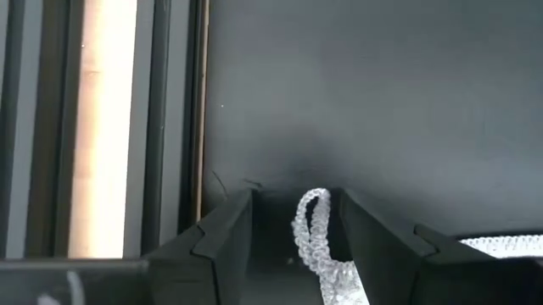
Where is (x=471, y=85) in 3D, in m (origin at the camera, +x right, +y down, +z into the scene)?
(0.078, -0.028, 0.107)

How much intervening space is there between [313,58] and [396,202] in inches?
2.59

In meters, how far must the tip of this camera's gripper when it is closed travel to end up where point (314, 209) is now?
0.007

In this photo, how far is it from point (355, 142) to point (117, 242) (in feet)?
0.34

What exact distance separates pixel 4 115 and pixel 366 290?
0.15 meters

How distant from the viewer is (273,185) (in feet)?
0.36

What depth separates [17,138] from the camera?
0.10 m

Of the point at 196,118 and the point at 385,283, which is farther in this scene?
the point at 196,118

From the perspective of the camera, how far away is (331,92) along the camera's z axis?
10.9 cm

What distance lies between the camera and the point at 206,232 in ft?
0.23

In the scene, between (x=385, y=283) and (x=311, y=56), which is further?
(x=311, y=56)

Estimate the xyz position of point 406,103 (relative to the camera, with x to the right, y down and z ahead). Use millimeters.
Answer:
(53, -20, 108)

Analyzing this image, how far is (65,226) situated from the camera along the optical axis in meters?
0.11

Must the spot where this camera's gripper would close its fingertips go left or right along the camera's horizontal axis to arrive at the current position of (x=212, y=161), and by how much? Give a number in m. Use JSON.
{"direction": "left", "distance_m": 0.035}

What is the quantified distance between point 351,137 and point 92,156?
10.6cm

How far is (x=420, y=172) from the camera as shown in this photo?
0.11m

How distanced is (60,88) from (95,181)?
0.04 m

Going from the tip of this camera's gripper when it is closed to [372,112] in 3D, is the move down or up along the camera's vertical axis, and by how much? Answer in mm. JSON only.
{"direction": "up", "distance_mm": 36}

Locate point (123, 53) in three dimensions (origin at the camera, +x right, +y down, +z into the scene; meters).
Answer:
(-0.063, -0.043, 0.114)

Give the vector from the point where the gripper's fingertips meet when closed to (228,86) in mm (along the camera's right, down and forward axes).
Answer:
(-28, -47, 2)

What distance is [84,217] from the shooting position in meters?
0.11

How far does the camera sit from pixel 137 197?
0.11 meters

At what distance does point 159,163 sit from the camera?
0.11 metres

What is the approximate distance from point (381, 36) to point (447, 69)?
2.9 centimetres
